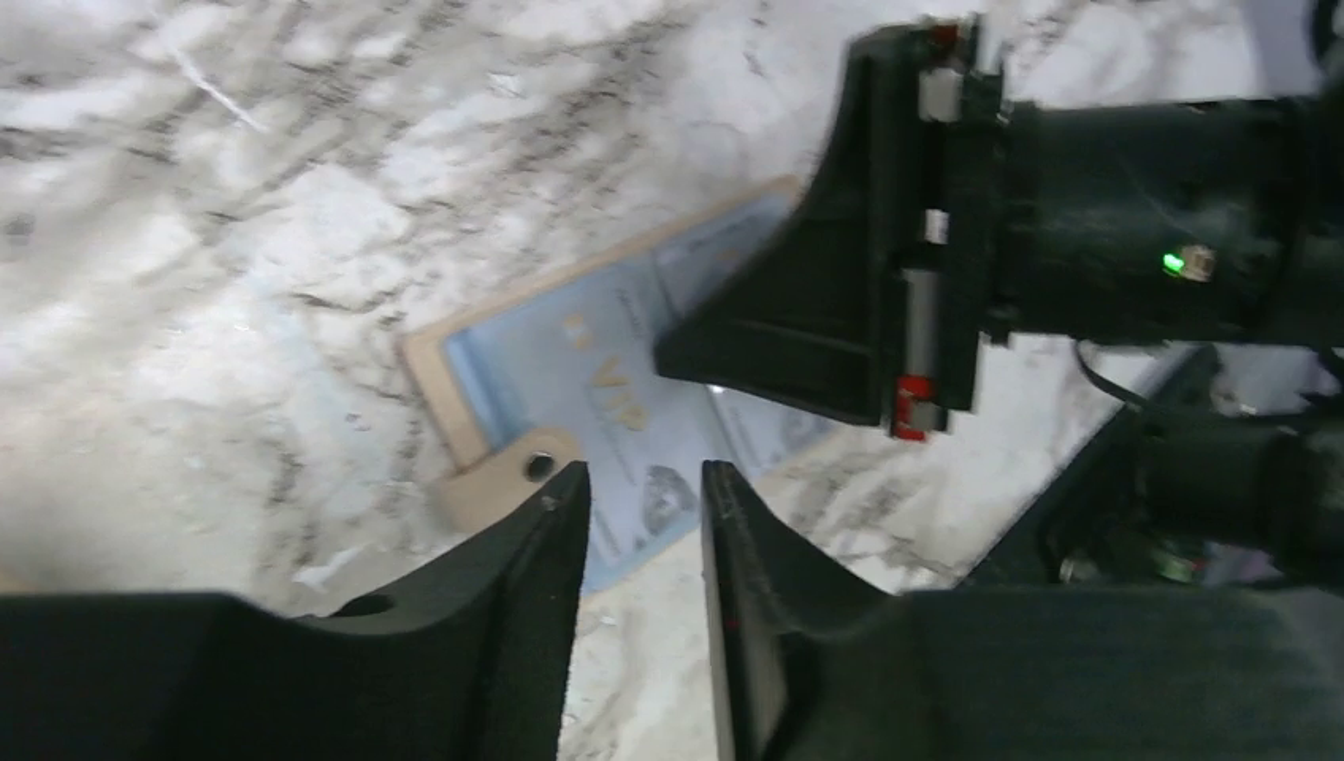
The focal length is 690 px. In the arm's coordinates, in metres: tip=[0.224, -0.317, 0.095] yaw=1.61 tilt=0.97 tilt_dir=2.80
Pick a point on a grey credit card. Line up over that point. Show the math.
Grey credit card: at (552, 360)
Where the gripper would land: (529, 445)
Offset right in the image ≈ 0.007 m
Offset up in the image ≈ 0.028 m
Image right, in the arm's axes = (cos(yaw), sin(yaw)) = (cos(1.61), sin(1.61)) = (-0.039, 0.999)
Image up, in the arm's axes = (-sin(yaw), cos(yaw)) = (-0.999, -0.039)
Move = offset right * image right + offset up * image up = 0.007 * (-0.039, 0.999) + 0.028 * (-0.999, -0.039) = (-0.028, 0.006) m
Goal = tip + move = (0.224, -0.317) + (-0.028, 0.006) = (0.196, -0.311) m
Length of the move = sqrt((-0.028)^2 + 0.006^2) = 0.029 m
Lined up before the move (within 0.02 m)? 0.029 >= 0.02, so no
